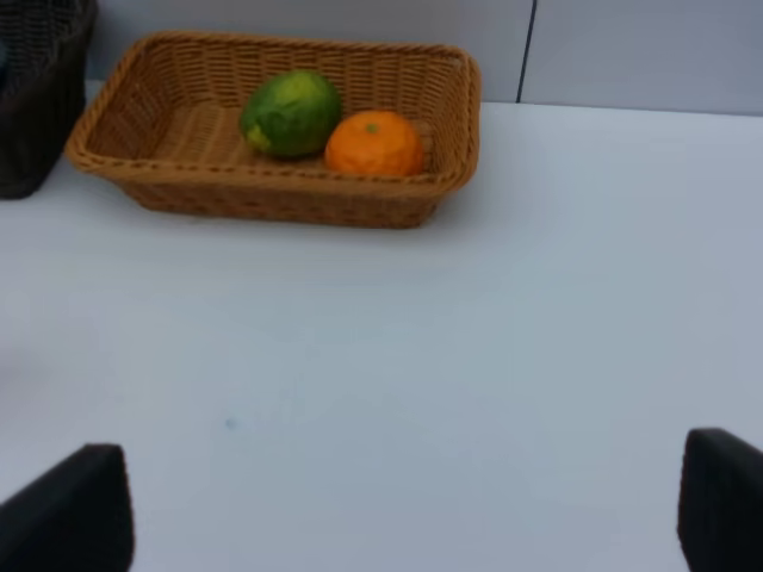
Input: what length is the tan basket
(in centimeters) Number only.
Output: 30.0
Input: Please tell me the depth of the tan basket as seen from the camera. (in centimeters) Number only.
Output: 53.3
